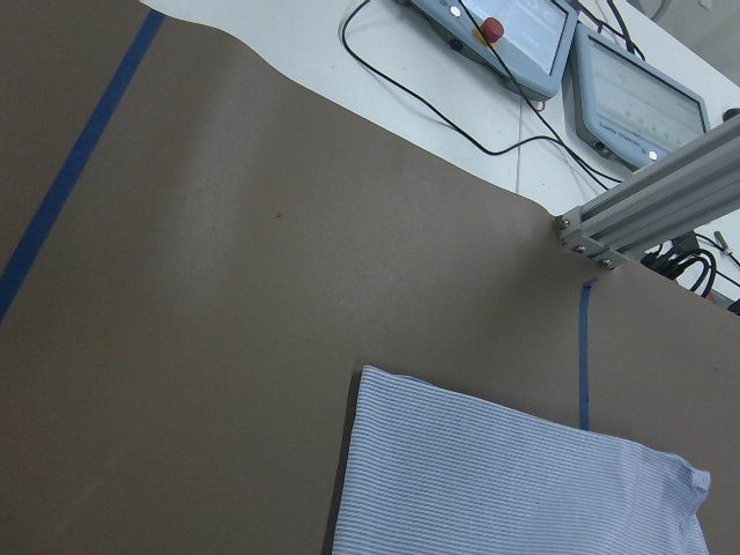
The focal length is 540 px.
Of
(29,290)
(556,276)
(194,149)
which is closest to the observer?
(29,290)

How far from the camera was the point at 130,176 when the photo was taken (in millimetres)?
319

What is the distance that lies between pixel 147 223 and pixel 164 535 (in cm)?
16.9

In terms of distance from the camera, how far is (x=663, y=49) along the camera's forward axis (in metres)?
1.004

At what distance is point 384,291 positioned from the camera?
0.378m

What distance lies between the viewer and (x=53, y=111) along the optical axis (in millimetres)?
311

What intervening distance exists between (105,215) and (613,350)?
0.411 metres

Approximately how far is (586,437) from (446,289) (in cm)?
15.6

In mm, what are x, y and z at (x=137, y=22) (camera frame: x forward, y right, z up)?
(359, -156, 173)

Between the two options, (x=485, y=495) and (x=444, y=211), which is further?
(x=444, y=211)

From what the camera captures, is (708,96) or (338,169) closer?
(338,169)

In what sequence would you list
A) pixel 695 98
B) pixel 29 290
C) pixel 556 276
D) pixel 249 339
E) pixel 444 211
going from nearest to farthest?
1. pixel 29 290
2. pixel 249 339
3. pixel 444 211
4. pixel 556 276
5. pixel 695 98

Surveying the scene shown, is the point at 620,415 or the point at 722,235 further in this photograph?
the point at 722,235

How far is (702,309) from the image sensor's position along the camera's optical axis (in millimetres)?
563

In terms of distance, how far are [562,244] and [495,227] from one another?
0.241 feet

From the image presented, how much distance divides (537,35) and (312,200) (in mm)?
542

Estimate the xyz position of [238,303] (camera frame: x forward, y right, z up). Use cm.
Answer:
(32.3, -7.9, -1.4)

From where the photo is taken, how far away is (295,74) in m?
0.552

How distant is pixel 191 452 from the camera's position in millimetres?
282

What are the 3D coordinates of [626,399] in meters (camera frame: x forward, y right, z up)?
(0.456, 0.217, -0.101)

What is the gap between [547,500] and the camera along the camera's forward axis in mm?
375

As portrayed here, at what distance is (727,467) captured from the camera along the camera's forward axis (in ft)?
1.602

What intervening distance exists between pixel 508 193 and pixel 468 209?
52 millimetres
